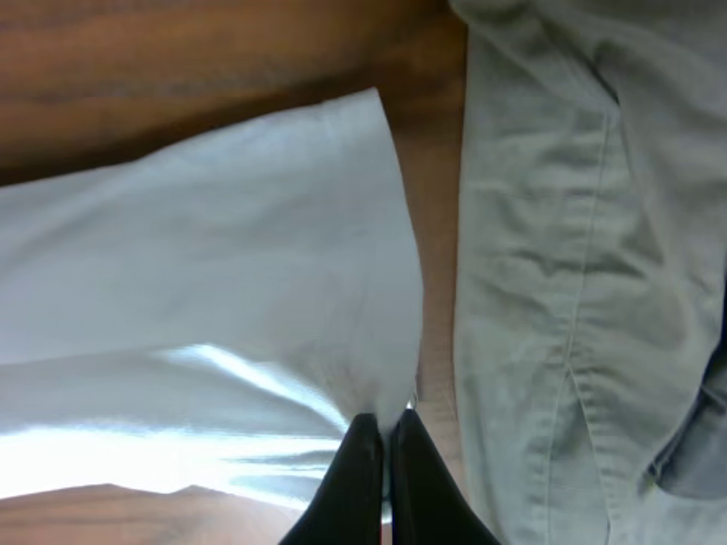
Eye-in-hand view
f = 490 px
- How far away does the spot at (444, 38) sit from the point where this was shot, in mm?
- 177 millimetres
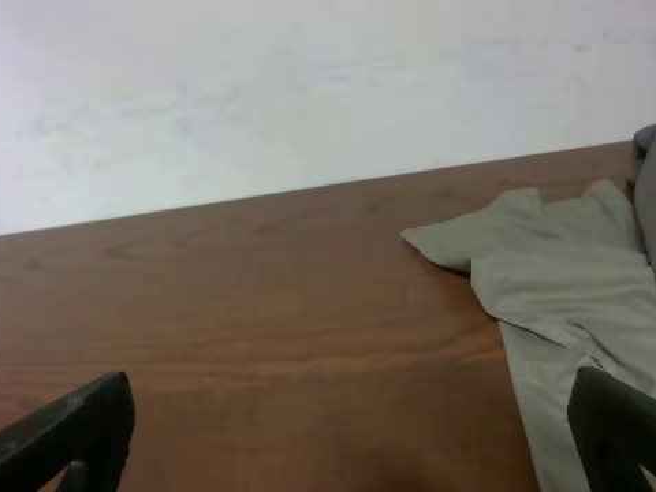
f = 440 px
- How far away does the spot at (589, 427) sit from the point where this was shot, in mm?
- 86 millimetres
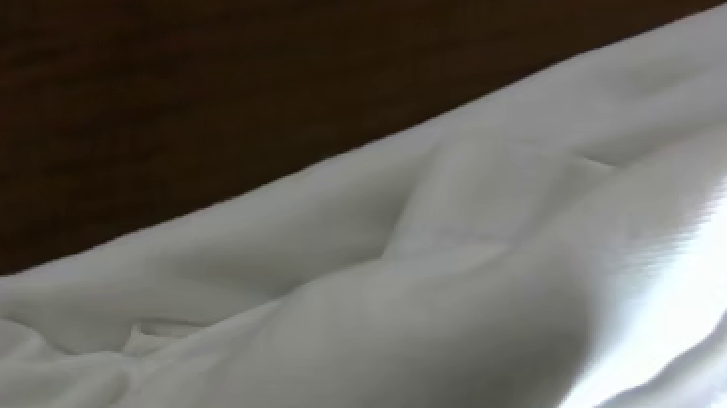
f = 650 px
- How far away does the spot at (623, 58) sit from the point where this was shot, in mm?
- 112 millimetres
